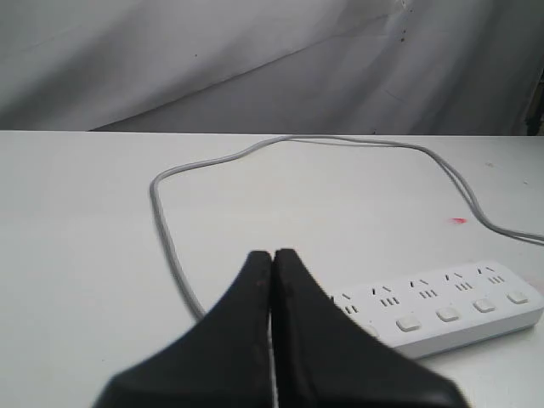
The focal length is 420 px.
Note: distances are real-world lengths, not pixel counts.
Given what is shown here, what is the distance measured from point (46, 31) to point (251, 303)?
873mm

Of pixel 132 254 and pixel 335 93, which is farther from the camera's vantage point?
pixel 335 93

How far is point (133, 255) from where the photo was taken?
0.432m

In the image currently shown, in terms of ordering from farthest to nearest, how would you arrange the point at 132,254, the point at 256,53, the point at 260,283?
1. the point at 256,53
2. the point at 132,254
3. the point at 260,283

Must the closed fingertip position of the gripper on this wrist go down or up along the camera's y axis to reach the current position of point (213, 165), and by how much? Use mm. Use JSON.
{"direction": "up", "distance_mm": 62}

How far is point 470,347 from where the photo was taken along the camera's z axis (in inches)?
14.64

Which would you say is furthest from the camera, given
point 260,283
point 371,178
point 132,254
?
point 371,178

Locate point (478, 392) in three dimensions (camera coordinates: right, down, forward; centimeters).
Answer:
(16.2, 16.2, 33.0)

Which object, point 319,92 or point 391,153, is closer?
point 391,153

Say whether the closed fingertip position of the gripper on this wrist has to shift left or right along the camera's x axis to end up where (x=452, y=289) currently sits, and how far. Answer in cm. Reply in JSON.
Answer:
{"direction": "right", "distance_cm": 17.0}

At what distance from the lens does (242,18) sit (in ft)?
3.047

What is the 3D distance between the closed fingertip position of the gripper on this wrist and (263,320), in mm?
41

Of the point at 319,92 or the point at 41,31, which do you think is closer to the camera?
the point at 41,31

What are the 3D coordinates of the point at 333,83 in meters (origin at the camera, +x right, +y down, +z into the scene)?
(0.168, -0.269, 1.113)

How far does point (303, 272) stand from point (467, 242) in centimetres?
51.0

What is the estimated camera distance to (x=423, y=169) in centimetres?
74.3

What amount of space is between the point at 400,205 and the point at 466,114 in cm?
83.7

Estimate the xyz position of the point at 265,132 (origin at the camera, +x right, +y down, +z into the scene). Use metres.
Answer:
(-0.013, -0.141, 1.114)

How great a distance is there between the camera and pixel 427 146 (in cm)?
84.1

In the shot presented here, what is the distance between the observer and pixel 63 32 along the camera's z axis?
80.1 cm

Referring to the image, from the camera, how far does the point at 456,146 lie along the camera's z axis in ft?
2.836

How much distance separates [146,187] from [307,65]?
0.640 metres

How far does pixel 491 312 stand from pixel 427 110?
38.46 inches

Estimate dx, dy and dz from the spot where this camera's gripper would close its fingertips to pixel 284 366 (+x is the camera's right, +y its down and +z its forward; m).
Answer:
(0.001, 0.008, -0.027)

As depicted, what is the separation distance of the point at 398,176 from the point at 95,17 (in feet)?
2.094

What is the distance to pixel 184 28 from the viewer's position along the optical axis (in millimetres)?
889

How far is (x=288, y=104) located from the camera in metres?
1.092
